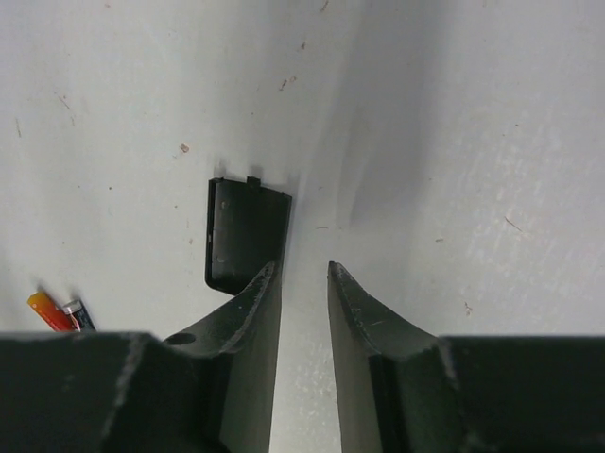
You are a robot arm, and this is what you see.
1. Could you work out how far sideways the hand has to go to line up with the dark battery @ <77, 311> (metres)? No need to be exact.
left: 0.14
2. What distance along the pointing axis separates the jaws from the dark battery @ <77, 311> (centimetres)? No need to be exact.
2
